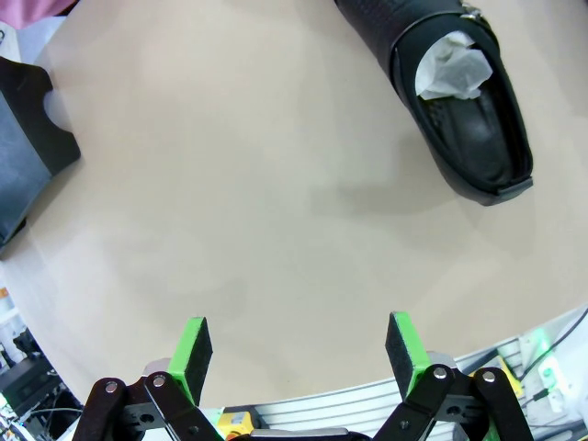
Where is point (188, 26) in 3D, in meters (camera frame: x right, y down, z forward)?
(-0.105, -0.201, 0.279)

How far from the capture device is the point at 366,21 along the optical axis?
0.637 feet

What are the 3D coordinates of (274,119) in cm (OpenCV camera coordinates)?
(-1.8, -9.7, 28.9)

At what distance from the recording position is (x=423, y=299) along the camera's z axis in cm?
30.3

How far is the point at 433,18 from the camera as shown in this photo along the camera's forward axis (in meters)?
0.153

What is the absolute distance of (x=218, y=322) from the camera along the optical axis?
15.00 inches

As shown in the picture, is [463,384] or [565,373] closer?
[463,384]

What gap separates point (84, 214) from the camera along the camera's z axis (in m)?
0.393

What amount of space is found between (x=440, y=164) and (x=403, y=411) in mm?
172

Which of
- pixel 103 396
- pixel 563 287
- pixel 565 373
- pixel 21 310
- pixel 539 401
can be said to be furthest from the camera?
pixel 21 310

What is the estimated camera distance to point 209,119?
30.5 cm

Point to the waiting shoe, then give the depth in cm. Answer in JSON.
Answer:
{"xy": [464, 102], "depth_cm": 21.0}

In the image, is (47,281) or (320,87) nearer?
(320,87)

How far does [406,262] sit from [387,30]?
201 millimetres

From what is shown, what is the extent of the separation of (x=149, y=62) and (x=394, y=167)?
0.894ft

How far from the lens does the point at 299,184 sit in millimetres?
302

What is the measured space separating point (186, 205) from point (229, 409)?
49.3cm

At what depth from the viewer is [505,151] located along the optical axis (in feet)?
0.656
